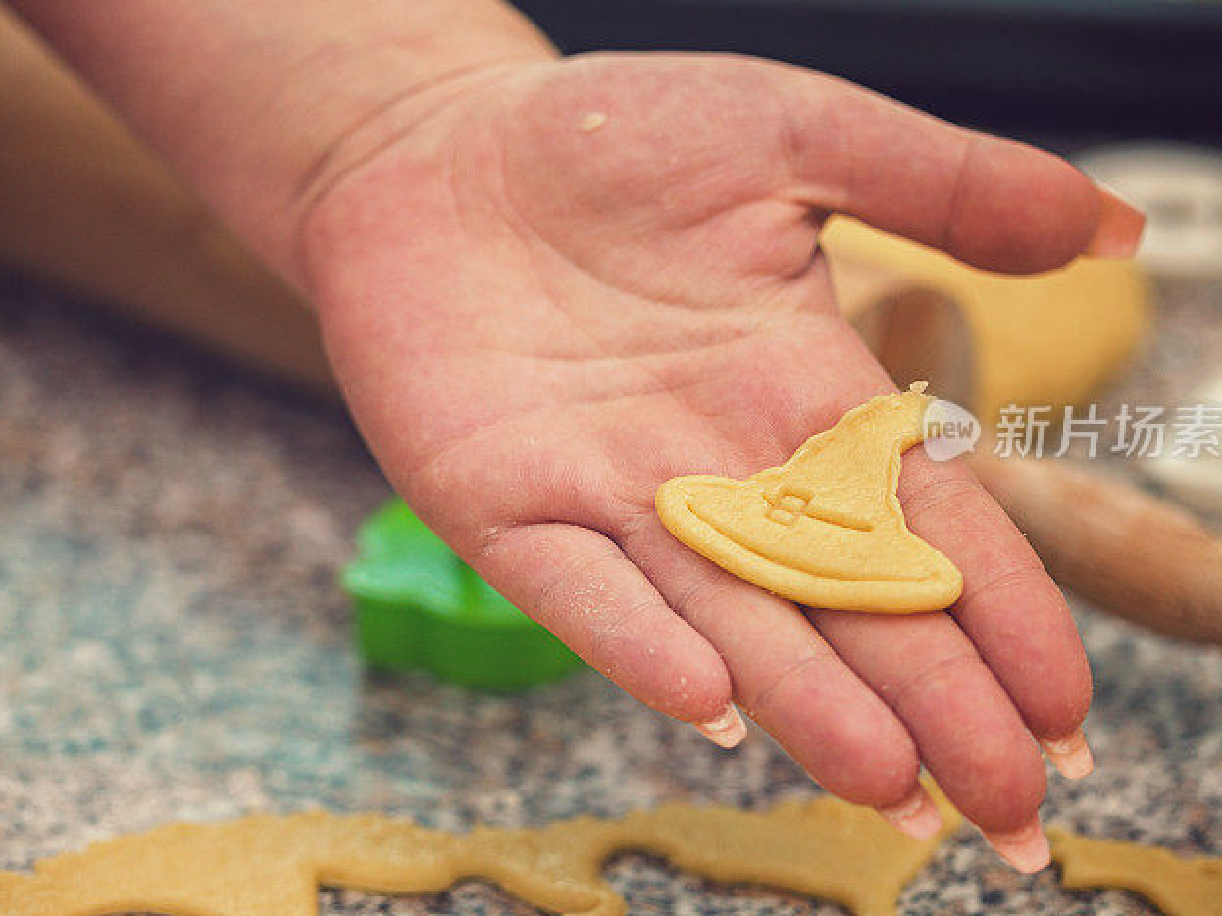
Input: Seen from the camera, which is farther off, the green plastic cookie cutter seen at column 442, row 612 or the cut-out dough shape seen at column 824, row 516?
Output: the green plastic cookie cutter
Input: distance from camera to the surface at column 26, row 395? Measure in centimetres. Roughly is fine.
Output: 66 centimetres
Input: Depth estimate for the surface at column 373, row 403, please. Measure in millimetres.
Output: 486 millimetres
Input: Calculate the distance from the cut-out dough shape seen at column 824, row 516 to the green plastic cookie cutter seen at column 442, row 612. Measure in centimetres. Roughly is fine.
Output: 12 centimetres
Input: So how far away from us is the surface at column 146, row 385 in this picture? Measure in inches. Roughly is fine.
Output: 26 inches
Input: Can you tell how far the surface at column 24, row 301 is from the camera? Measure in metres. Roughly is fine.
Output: 0.71 metres
